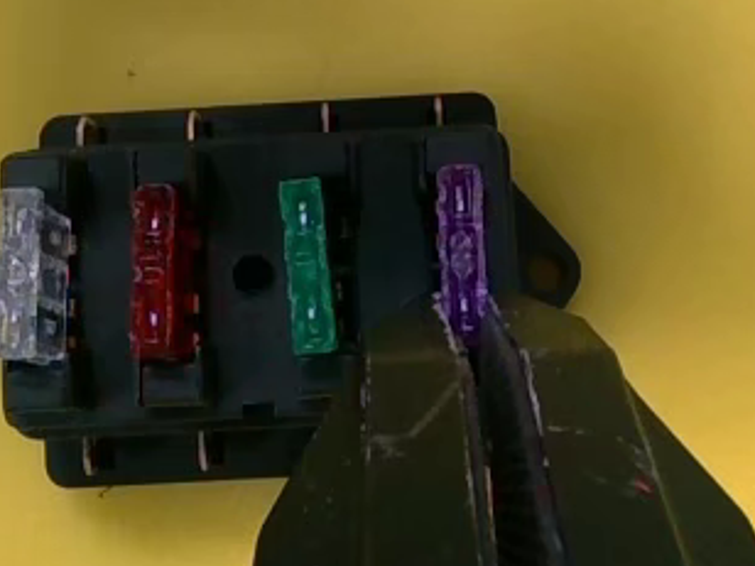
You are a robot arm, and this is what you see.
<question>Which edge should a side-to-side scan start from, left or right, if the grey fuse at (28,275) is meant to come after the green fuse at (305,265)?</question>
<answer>Right.</answer>
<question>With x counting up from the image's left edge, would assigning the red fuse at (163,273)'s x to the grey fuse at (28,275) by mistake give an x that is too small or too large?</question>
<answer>Too large.</answer>
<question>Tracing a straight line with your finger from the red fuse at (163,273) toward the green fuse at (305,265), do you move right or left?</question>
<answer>Right.</answer>
